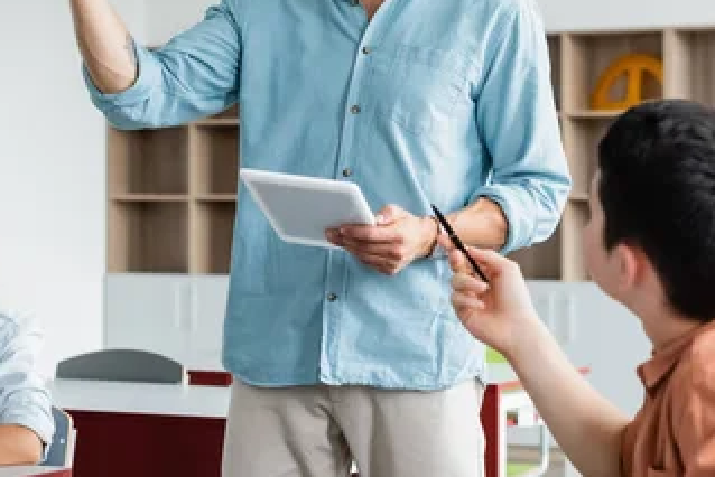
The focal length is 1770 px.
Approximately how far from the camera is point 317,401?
229 centimetres

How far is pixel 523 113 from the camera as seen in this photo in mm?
2322

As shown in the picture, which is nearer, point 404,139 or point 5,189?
point 404,139

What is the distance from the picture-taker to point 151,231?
9.17 m

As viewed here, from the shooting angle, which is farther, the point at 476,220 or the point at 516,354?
the point at 476,220

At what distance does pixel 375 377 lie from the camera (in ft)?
7.35

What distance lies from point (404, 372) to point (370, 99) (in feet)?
1.18

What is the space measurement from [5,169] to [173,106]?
5.93 m

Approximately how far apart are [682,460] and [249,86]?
1.04 m

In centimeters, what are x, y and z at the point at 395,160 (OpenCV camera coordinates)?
(5, -10, 229)

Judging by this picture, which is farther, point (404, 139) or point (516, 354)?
point (404, 139)

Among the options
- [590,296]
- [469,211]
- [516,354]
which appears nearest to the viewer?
[516,354]

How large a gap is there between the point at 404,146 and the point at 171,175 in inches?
271

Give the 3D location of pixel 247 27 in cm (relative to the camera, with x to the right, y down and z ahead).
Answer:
(-15, -29, 241)

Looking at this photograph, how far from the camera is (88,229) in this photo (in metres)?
8.80

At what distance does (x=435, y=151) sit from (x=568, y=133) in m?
5.76

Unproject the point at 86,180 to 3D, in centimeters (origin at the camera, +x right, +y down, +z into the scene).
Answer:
(-134, -29, 877)

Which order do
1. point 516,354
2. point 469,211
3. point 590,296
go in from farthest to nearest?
1. point 590,296
2. point 469,211
3. point 516,354

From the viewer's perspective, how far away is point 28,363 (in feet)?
10.0

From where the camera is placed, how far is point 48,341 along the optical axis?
842 centimetres

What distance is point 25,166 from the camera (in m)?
8.28

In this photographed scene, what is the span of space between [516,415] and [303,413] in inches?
103

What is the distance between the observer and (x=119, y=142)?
901cm
